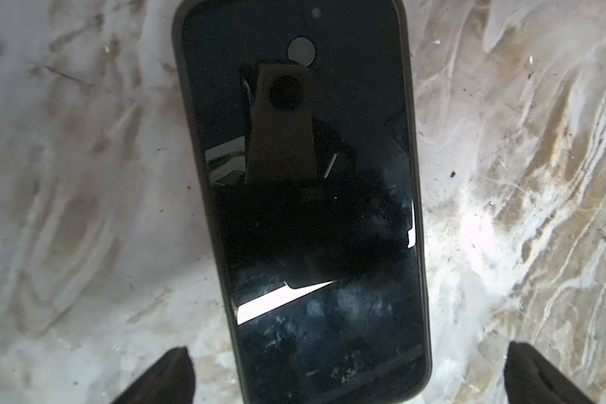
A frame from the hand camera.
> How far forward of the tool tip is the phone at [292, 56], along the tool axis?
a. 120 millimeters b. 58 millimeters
b
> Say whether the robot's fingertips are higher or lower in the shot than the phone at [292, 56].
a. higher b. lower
b
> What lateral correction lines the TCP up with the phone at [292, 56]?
18 millimeters left
